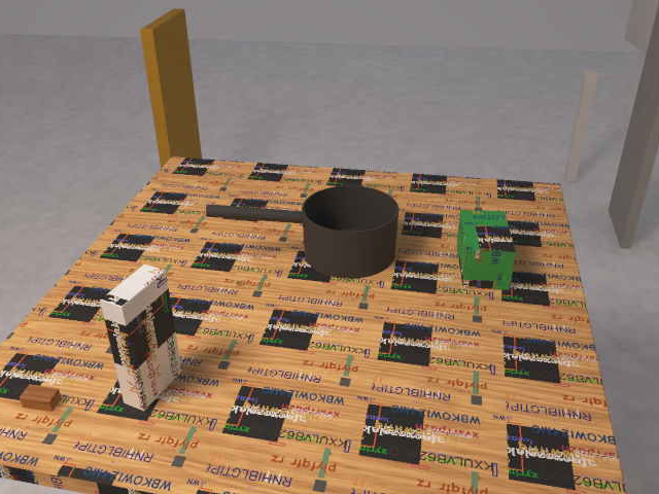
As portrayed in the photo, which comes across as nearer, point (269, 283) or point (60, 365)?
point (60, 365)

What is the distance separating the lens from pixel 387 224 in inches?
44.88

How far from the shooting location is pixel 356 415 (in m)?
0.901

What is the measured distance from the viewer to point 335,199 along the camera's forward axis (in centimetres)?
126.7

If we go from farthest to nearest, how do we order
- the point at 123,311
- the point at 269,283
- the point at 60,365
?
the point at 269,283 > the point at 60,365 > the point at 123,311

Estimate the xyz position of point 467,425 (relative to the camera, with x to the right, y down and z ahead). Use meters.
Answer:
(0.179, 0.232, 0.887)

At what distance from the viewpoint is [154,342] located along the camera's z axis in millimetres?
891

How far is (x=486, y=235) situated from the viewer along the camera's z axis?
114.2 centimetres

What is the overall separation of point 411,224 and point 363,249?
0.707 ft

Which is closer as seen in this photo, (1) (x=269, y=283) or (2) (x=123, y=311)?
(2) (x=123, y=311)

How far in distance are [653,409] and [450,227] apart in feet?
3.663

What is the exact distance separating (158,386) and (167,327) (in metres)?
0.085

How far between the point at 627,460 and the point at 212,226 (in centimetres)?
130.9

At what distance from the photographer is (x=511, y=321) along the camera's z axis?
3.508 feet

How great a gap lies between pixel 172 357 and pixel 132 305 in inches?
5.58

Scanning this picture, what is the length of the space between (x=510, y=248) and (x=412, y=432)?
1.243 feet

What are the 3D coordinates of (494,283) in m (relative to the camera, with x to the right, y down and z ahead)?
(0.273, 0.060, 1.134)

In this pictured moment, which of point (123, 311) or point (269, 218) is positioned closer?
point (123, 311)

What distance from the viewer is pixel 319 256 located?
1.167 m

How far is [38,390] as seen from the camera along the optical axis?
90.9 cm

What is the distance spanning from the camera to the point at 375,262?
116.5 cm

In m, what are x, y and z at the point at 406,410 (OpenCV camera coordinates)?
(0.102, 0.218, 0.909)

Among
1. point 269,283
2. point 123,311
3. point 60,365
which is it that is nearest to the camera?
point 123,311
